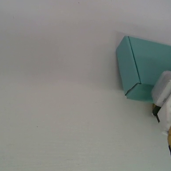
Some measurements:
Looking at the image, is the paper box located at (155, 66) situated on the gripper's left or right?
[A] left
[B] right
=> B
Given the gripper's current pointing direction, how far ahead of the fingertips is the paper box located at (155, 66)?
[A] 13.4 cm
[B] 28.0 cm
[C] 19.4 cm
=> C
